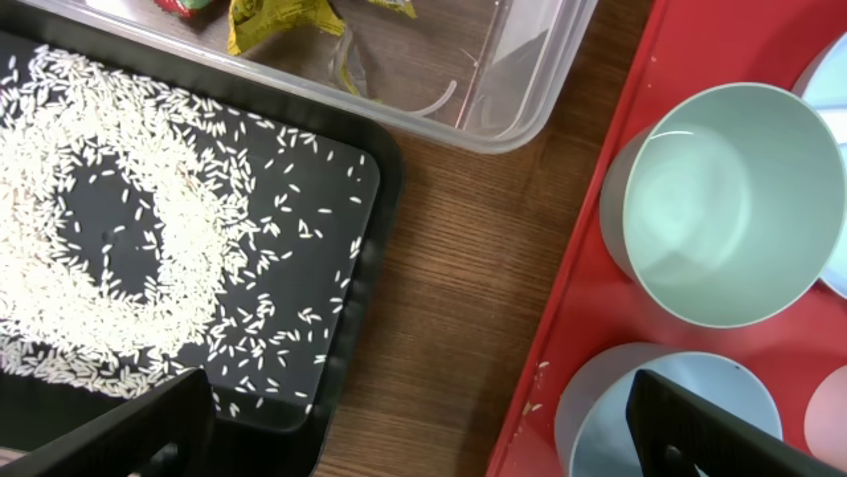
Q1. Give the two-axis move, ignoring depth, that centers the gripper on the red tray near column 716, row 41.
A1. 0.168 metres right, then 0.067 metres up.

Q2. Along the direction of approach, how far does the red tray lie ahead of the tips?
A2. 0.199 metres.

